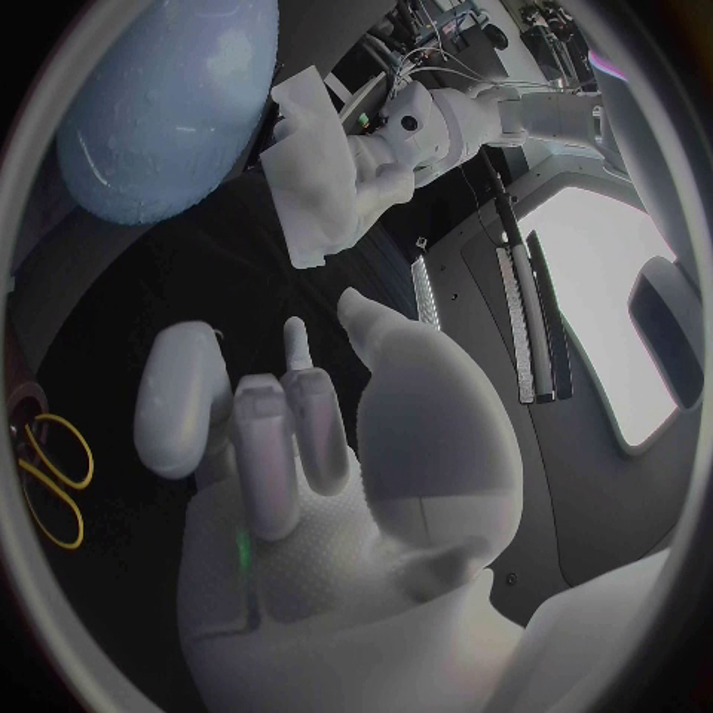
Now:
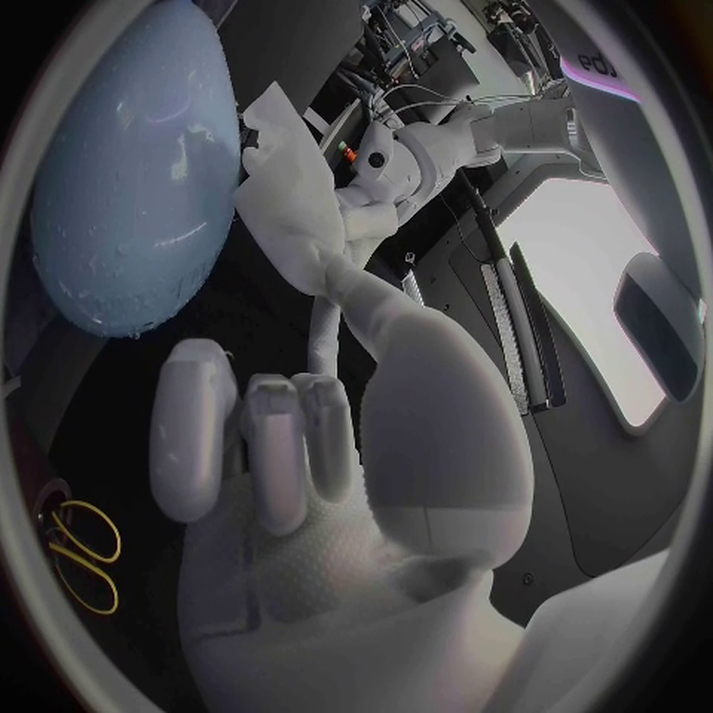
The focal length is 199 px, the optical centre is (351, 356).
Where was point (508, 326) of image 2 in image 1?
[520, 310]
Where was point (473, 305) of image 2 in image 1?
[481, 298]
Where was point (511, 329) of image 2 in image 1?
[522, 314]
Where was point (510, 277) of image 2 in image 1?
[525, 263]
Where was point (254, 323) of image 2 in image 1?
[261, 279]
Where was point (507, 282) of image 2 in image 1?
[521, 268]
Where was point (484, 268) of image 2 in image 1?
[500, 251]
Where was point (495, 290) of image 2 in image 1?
[509, 274]
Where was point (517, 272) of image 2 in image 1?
[533, 259]
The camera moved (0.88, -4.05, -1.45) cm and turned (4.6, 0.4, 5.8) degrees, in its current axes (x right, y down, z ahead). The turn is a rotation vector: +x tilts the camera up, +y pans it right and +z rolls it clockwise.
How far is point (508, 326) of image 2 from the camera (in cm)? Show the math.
Same point in image 1: (520, 310)
Lens distortion: too large to triangulate
Depth by eye ≈ 43.2 cm
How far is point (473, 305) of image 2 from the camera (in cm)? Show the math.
Same point in image 1: (481, 298)
Lens distortion: too large to triangulate
Depth by eye ≈ 178.6 cm
